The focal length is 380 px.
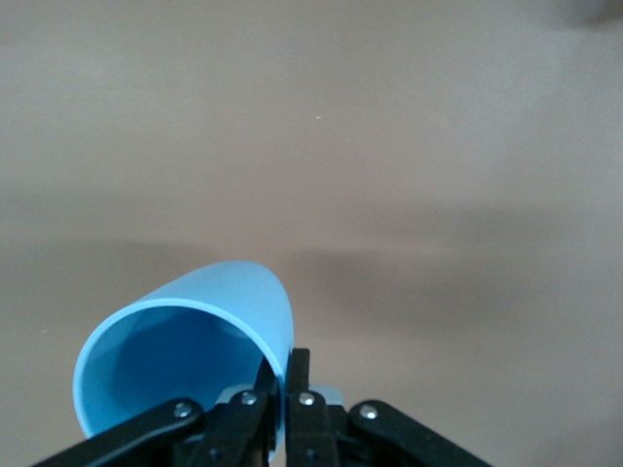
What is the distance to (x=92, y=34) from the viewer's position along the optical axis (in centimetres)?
30.0

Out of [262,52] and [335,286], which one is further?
[335,286]

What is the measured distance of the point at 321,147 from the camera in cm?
32.4

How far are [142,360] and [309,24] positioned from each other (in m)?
0.270

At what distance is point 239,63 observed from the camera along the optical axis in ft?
1.005

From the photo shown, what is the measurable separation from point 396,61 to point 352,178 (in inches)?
3.99

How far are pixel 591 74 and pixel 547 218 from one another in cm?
12.4

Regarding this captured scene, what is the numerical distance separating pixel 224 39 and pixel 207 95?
46 millimetres

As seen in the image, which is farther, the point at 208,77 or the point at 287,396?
the point at 208,77

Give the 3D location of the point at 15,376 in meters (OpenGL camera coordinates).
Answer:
(-0.301, -0.142, -0.377)

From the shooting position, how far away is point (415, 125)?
32.0cm

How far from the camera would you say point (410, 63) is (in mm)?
307

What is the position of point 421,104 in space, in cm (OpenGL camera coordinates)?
(9.1, 11.0, -31.6)

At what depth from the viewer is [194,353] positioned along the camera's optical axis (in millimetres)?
215

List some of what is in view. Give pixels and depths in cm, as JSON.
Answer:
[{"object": "cup", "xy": [184, 359], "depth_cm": 20.7}]

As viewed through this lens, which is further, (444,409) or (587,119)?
(444,409)

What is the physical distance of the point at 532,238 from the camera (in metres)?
0.346

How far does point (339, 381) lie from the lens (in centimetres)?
38.1
